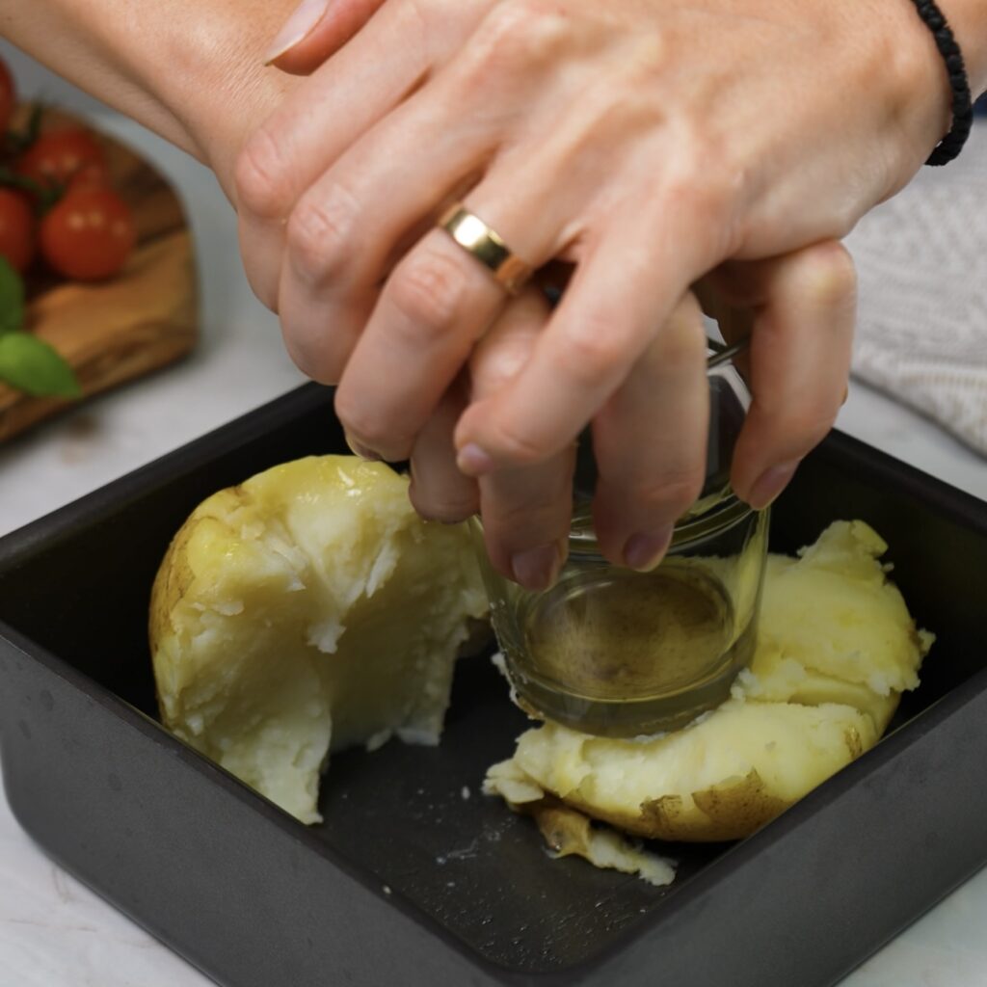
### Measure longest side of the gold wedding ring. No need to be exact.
About 2 cm.

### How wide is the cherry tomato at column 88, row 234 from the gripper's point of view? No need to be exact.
About 3 cm.

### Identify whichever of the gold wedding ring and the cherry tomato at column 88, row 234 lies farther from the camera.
The cherry tomato.

